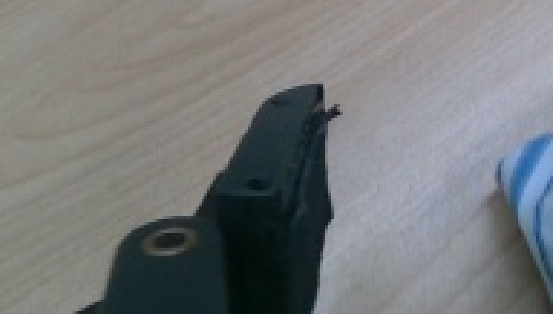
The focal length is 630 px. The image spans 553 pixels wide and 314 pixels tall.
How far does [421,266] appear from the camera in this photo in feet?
0.516

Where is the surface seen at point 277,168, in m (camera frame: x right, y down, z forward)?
(0.000, 0.001, 0.079)

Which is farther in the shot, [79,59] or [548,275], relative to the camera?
[79,59]

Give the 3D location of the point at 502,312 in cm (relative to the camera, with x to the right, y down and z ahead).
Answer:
(5.6, 3.8, 15.1)

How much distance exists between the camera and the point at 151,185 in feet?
0.577

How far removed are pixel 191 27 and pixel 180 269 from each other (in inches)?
5.22

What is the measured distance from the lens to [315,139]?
9.1cm

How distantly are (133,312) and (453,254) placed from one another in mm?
111

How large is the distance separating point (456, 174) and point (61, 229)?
0.104 metres

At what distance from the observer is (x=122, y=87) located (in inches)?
7.36

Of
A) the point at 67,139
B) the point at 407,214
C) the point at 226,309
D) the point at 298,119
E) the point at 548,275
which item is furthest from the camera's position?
the point at 67,139

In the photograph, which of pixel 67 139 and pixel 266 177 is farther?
pixel 67 139

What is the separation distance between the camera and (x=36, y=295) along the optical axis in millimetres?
171

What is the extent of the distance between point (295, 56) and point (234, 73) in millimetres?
18

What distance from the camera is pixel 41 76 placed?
192 mm

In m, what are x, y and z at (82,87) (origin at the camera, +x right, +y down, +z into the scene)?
(-0.055, -0.020, 0.189)

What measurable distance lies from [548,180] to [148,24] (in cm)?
12.3

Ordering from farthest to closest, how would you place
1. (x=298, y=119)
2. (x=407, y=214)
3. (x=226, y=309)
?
1. (x=407, y=214)
2. (x=298, y=119)
3. (x=226, y=309)

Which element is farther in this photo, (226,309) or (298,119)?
(298,119)

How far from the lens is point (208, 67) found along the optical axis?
0.607ft

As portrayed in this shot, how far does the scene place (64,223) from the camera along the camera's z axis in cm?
17.6

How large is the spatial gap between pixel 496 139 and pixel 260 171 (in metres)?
0.106

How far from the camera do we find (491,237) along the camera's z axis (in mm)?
157
